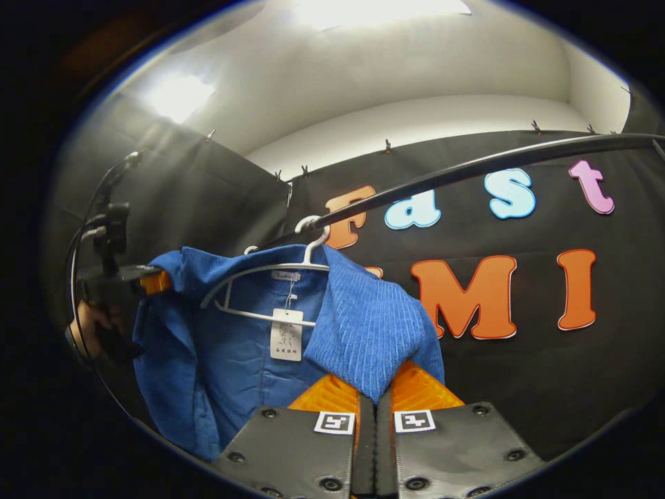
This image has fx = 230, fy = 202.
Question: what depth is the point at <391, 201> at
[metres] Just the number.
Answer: 0.263

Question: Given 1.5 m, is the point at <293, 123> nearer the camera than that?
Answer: No

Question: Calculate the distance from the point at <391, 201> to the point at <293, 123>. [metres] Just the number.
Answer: 2.532

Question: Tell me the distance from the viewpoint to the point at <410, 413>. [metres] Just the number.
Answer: 0.060

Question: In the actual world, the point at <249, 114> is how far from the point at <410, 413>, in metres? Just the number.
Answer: 2.748

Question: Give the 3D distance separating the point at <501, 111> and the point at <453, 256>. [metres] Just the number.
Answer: 1.652

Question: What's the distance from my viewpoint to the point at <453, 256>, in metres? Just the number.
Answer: 0.703

